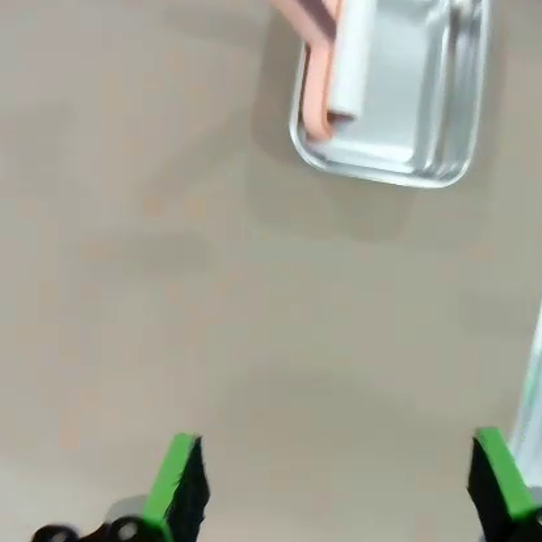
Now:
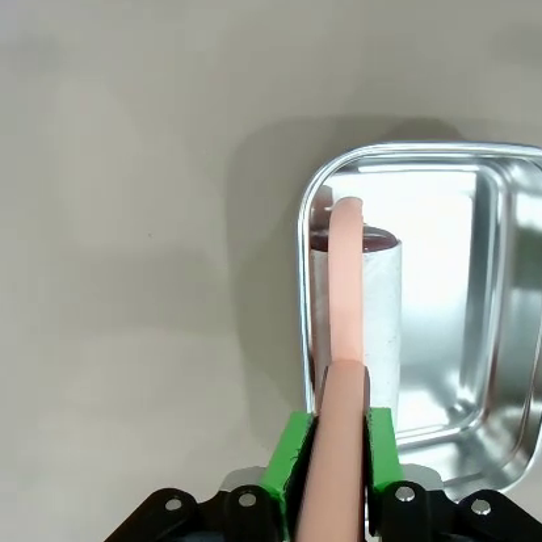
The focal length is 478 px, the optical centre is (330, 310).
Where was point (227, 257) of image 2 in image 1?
[273, 11]
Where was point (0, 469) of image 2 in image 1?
[54, 137]
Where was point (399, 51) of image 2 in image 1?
out of view
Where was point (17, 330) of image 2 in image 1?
[124, 31]
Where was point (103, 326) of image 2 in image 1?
[183, 35]
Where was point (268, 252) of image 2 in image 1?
hidden
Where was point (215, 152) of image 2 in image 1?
out of view
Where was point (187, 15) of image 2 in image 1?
out of view
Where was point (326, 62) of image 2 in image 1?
out of view
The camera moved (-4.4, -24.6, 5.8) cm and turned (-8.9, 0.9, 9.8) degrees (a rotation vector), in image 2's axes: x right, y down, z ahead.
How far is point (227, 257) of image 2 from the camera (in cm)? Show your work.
Same point in image 1: (273, 11)
Lens distortion: too large to triangulate
Estimated depth ≈ 22.5 cm
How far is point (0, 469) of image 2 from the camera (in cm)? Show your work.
Same point in image 1: (54, 137)
Lens distortion: too large to triangulate
Estimated depth ≈ 23.7 cm
